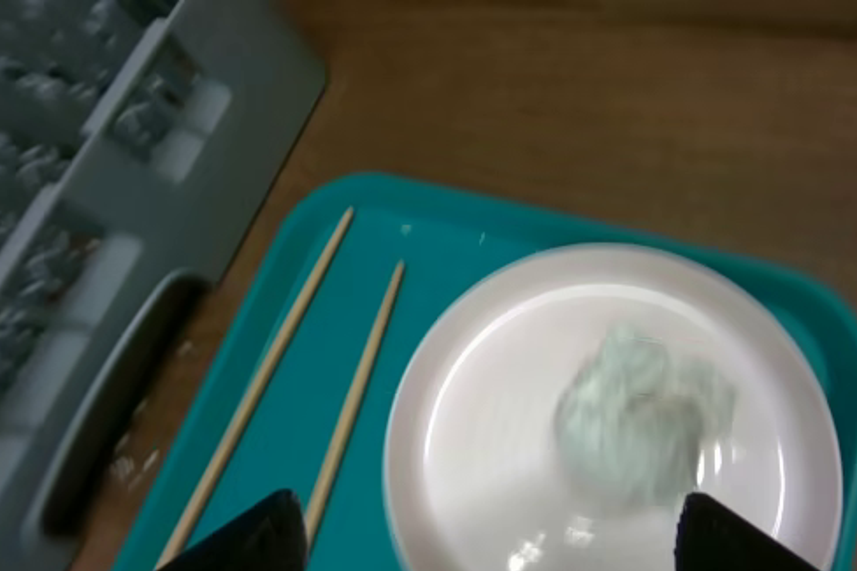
The tissue is where the plate located at (468, 440) has to end up. Which way does it move, left or right?
Right

Based on the image, is the tissue less than 1 inch across? Return a boolean.
False

